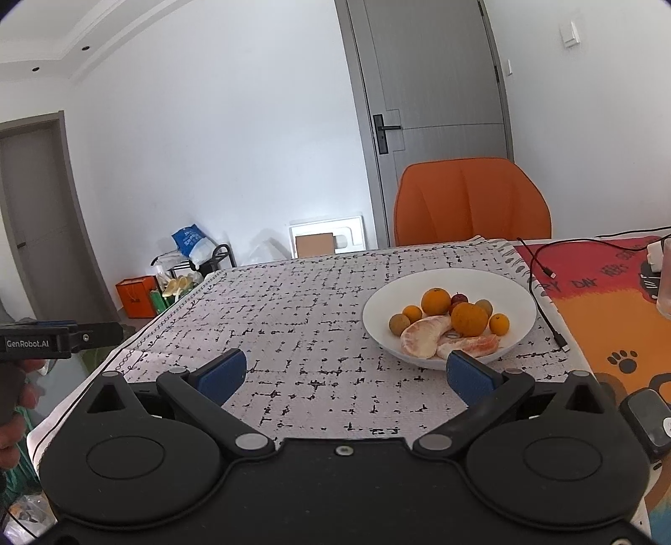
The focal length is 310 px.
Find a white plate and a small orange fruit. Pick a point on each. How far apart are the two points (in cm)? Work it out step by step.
White plate: pixel (506, 296), depth ≈ 34.4 cm
Small orange fruit: pixel (436, 301), depth ≈ 35.5 cm
Difference in the image plane ≈ 8.9 cm
Depth difference = 35.5 - 34.4 = 1.1 cm
Straight-line distance = √(difference in the image plane² + depth difference²) = √(8.9² + 1.1²) = 9.0 cm
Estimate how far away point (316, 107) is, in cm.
155.1
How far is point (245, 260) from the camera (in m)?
2.01
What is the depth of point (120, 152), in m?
1.82
